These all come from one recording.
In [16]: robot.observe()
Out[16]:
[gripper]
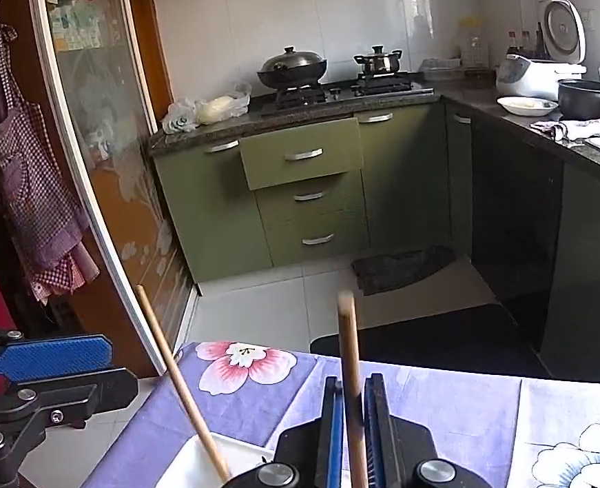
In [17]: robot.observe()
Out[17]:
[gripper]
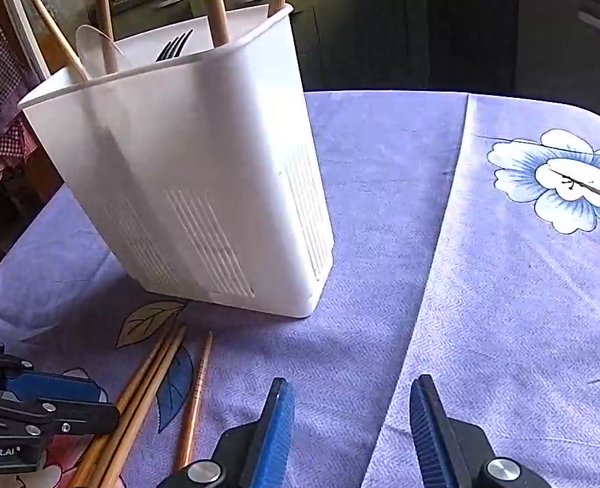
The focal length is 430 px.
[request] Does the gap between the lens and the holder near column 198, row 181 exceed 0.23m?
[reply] Nope
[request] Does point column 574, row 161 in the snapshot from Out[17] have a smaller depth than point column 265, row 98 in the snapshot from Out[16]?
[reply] Yep
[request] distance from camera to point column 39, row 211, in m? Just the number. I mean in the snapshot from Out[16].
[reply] 1.1
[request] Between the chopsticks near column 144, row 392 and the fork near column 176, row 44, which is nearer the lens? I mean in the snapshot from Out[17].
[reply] fork
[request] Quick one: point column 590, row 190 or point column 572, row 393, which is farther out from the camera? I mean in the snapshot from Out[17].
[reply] point column 590, row 190
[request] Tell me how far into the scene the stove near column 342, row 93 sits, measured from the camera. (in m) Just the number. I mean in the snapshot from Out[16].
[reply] 1.9
